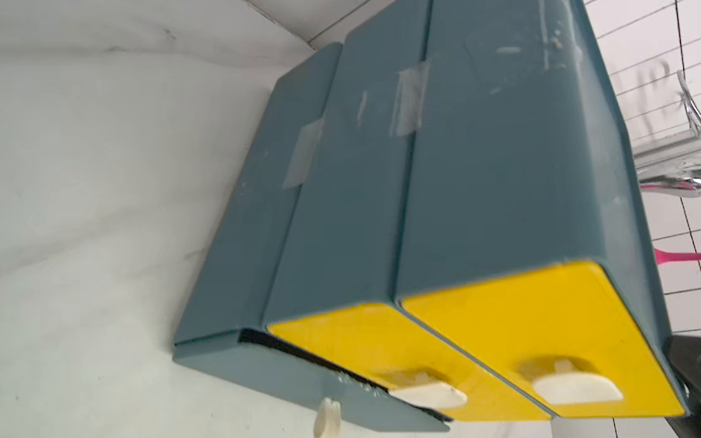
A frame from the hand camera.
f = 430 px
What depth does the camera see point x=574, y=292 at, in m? 0.129 meters
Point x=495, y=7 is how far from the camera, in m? 0.196 meters
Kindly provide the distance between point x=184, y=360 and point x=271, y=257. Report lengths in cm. 7.3 centimeters
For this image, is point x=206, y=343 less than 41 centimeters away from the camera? yes
